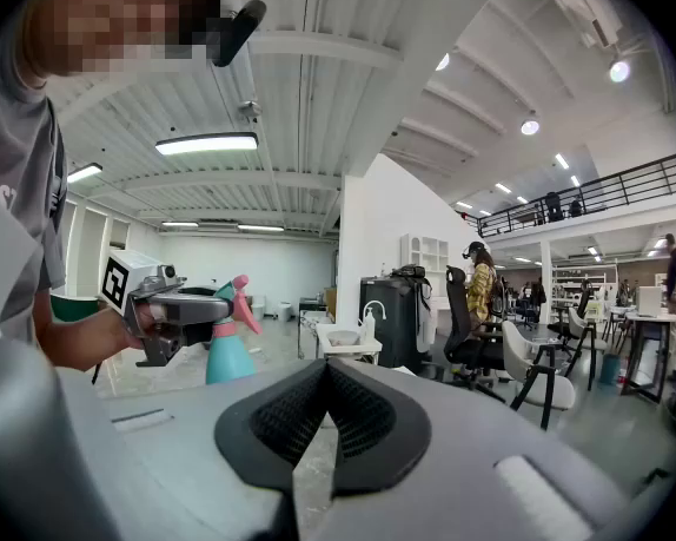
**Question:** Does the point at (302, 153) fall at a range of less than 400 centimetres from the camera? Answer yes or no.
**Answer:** yes

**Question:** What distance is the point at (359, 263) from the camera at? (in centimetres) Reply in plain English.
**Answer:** From the lens, the point at (359, 263) is about 223.5 centimetres away.

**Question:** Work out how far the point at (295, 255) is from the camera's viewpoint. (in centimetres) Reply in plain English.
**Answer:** Relative to the camera, the point at (295, 255) sits at a depth of 538.2 centimetres.

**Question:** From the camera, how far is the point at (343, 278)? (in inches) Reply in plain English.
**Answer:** Looking through the camera, the point at (343, 278) is about 86.4 inches away.

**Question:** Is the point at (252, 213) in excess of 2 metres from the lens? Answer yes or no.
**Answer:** yes

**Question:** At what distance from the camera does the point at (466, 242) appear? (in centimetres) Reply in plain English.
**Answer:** The distance from the camera to the point at (466, 242) is 373.6 centimetres.

